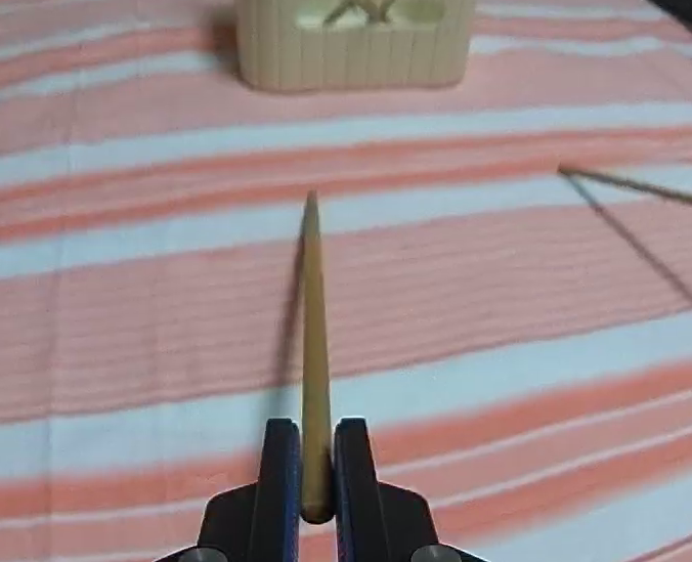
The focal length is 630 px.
Question: The spot at pixel (267, 532) and the spot at pixel (343, 112): distance? Answer in cm.
Answer: 33.9 cm

Question: Let me know the depth of the spot at pixel (618, 561). Answer in cm.
Answer: 19.8 cm

Question: Calculate the distance from the spot at pixel (392, 501) to the spot at pixel (598, 293). Answer in cm.
Answer: 23.2 cm

Question: how far away is the spot at pixel (343, 112) from the camera in this shot
Answer in cm.
Answer: 39.3 cm

Question: Is the spot at pixel (593, 186) nearer than 30 cm to the camera or not? Yes or no?
Answer: no

Question: Does the spot at pixel (598, 293) appear deeper in the image than the spot at pixel (267, 532)? Yes or no?
Answer: yes

Question: Checking: how far is the spot at pixel (397, 301) from my camera right now? Answer in cm.
Answer: 28.1 cm

Question: From where this photo was taken, how far away is the spot at pixel (392, 501)? Answer in cm.
Answer: 9.6 cm

